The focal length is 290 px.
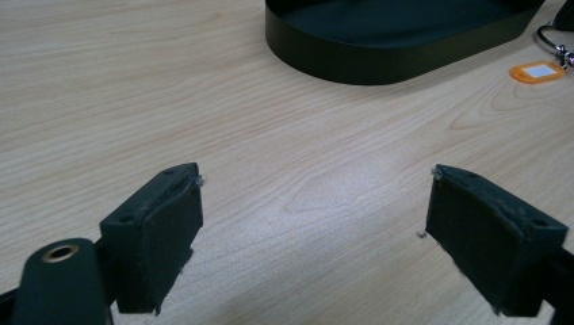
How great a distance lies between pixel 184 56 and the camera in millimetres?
236

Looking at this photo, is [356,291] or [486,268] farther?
[356,291]

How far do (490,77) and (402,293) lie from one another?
20.4 cm

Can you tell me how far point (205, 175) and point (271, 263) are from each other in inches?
2.40

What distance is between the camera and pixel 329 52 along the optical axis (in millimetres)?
207

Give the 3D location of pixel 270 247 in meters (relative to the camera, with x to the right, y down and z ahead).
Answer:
(-0.008, 0.039, 0.136)

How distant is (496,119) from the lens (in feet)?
0.664

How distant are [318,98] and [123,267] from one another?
0.170 m

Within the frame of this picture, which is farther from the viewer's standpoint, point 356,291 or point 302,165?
point 302,165

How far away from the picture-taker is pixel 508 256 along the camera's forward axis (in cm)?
6.5

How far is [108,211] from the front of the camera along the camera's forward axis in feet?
0.468

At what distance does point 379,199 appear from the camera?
0.510 ft

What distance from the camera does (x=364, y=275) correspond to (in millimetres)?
129

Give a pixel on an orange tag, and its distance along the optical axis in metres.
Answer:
(538, 72), 0.243 metres

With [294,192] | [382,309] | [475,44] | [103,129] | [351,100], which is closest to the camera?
[382,309]

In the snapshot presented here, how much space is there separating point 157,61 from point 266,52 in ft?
0.283

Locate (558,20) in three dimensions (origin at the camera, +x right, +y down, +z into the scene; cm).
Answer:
(27.5, -14.4, 29.7)

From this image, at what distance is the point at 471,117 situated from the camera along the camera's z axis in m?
0.203
